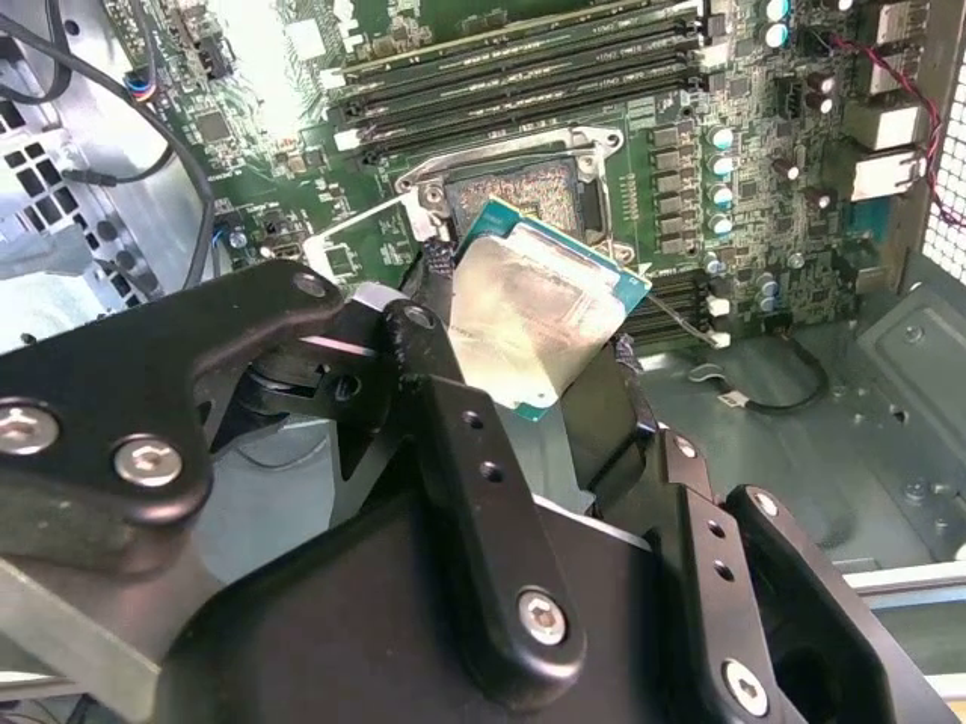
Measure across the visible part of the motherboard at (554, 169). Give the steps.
Actual size ~ 30.2 cm
Endpoints: (207, 169), (922, 169)
Size in the image = 922 - 207 = 715 px
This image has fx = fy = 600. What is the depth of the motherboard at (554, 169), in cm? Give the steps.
Distance from the camera = focal length * actual size / size in the image = 600 * 30.2 / 715 = 25.3 cm
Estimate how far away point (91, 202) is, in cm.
29.0
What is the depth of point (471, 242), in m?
0.133
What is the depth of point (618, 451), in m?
0.128
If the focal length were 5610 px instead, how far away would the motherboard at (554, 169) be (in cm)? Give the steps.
Distance from the camera = focal length * actual size / size in the image = 5610 * 30.2 / 715 = 237.0 cm
